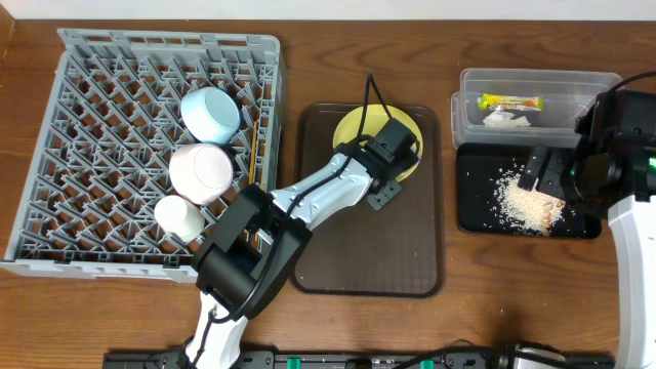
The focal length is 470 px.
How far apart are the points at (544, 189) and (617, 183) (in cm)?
16.9
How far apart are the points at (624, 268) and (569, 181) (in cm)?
17.7
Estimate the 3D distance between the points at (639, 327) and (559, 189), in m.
0.26
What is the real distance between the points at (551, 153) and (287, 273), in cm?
40.1
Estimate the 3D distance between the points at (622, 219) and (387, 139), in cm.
34.1
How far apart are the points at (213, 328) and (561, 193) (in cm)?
49.2
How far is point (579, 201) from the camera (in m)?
0.61
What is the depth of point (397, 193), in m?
0.83
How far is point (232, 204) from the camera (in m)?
0.50
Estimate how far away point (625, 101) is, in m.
0.52
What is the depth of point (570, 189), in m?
0.61
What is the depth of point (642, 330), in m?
0.41
